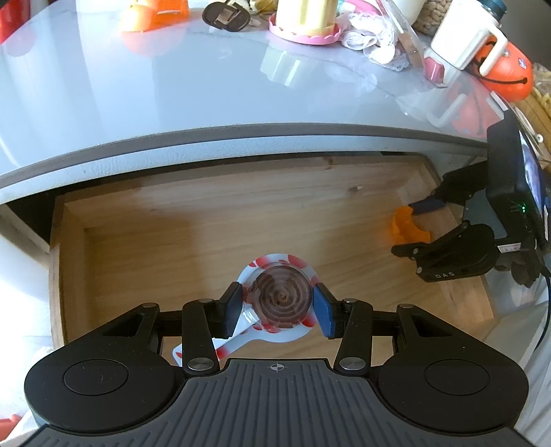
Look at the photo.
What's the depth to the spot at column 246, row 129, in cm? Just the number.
10.2
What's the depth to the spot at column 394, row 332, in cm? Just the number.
8.4
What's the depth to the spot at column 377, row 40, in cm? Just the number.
15.1
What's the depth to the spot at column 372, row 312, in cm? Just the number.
9.0
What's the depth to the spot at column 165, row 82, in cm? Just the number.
10.4
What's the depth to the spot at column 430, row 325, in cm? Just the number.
7.3
